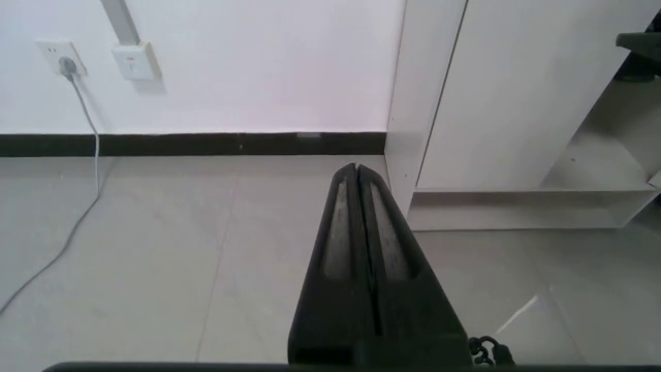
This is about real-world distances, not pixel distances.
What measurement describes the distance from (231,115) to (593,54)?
0.638 metres

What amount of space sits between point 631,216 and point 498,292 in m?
0.330

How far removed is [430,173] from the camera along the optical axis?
0.563 m

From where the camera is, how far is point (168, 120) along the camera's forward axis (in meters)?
0.740

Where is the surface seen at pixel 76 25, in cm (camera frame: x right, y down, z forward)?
(-45.7, -29.7, 60.0)

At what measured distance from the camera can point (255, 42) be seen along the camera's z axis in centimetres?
63.6

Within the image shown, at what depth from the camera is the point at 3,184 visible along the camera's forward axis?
0.740 m

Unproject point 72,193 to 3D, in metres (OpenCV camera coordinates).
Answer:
(-0.561, 0.010, 0.725)

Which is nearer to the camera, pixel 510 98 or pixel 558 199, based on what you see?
pixel 510 98

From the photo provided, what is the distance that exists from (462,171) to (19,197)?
90.9 centimetres

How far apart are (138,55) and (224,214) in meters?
0.339

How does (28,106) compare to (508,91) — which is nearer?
(508,91)

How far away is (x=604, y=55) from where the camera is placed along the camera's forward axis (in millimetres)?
432

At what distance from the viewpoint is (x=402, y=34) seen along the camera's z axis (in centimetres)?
62.2

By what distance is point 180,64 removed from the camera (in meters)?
0.657

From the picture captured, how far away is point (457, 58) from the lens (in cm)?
42.1

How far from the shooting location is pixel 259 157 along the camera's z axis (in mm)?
803

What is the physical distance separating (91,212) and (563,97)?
878mm

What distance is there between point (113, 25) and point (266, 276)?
1.721ft

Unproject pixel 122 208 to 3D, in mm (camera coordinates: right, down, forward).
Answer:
(-435, 40, 700)

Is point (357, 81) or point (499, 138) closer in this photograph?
point (499, 138)
